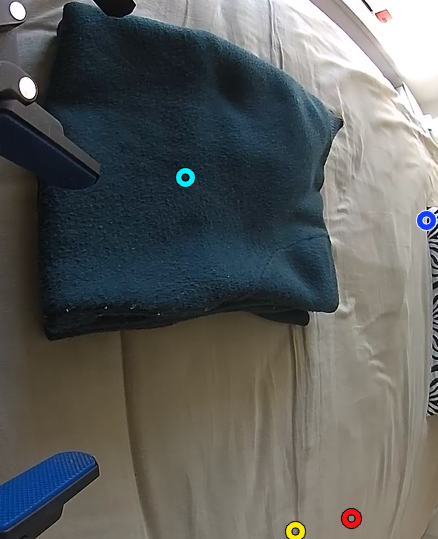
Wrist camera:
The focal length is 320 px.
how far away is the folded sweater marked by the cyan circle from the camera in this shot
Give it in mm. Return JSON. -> {"value_mm": 200}
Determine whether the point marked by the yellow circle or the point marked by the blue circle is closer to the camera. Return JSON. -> {"value": "point marked by the yellow circle"}
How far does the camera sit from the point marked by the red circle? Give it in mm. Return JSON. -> {"value_mm": 407}
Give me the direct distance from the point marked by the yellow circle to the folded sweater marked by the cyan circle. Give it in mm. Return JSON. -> {"value_mm": 427}
